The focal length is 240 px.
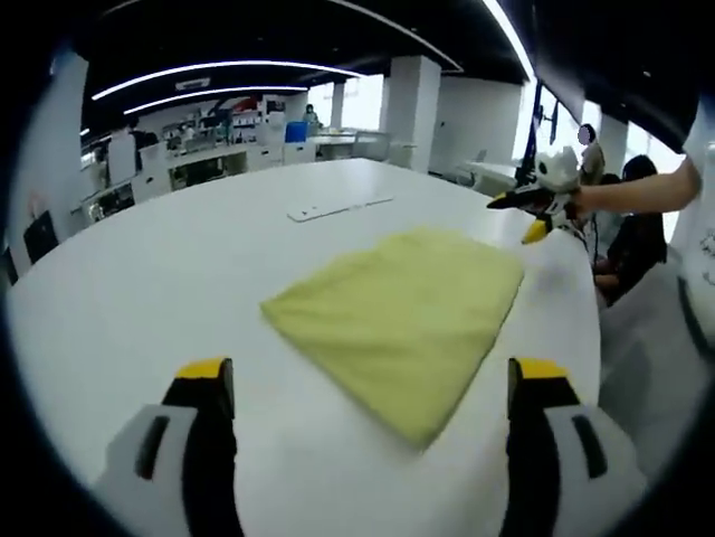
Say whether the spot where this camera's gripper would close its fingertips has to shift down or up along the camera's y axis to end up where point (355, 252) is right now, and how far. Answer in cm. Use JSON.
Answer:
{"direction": "up", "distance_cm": 6.6}

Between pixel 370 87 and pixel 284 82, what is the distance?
2.76 metres

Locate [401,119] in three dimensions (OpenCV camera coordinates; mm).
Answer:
(658, -2783, 3961)

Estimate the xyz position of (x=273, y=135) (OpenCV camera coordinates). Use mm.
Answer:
(-1000, -1331, 2089)

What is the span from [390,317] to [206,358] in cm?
20.1

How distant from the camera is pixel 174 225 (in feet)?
1.36

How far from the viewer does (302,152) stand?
2302mm

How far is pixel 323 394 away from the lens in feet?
0.57

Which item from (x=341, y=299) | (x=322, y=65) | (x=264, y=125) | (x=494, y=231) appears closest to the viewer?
(x=341, y=299)

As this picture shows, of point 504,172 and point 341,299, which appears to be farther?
point 504,172

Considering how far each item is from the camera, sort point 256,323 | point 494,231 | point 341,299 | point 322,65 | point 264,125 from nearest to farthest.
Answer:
1. point 256,323
2. point 341,299
3. point 494,231
4. point 264,125
5. point 322,65

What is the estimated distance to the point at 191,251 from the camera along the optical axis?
0.33m

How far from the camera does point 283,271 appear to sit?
31.3cm

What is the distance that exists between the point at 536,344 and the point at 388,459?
0.730 ft

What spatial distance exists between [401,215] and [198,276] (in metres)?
0.43

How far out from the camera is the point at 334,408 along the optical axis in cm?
16.2

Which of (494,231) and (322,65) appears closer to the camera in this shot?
(494,231)

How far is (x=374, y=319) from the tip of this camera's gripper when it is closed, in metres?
0.12

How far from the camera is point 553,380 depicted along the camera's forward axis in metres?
0.06

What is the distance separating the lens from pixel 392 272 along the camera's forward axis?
326 millimetres

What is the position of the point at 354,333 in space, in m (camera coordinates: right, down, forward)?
(-0.013, 0.070, 0.224)

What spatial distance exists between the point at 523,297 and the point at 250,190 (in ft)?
2.41

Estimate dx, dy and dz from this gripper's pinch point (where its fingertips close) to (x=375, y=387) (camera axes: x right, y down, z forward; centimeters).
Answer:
(0.9, 5.4, 5.2)

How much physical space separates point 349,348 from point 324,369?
30 mm

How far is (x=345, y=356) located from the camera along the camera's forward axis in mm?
199

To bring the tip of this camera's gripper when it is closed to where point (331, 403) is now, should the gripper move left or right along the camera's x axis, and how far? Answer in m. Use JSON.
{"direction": "left", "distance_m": 0.027}
